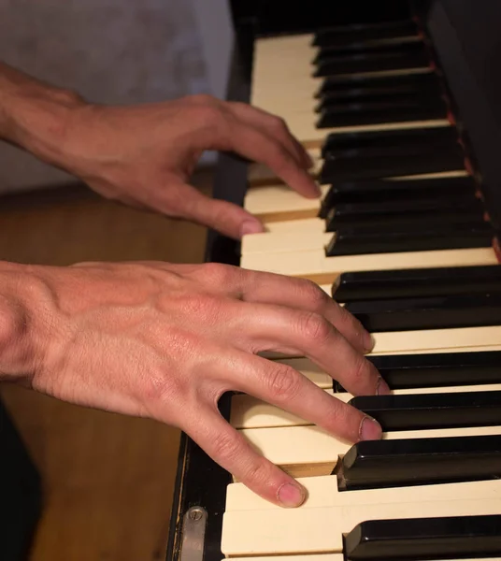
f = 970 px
Range to the piano key at pixel (358, 263)? I need it in centimeters.
Answer: Its depth is about 54.6cm.
The length of the piano key at pixel (358, 263) is what? I need it in centimeters.
Answer: That's around 14.5cm.
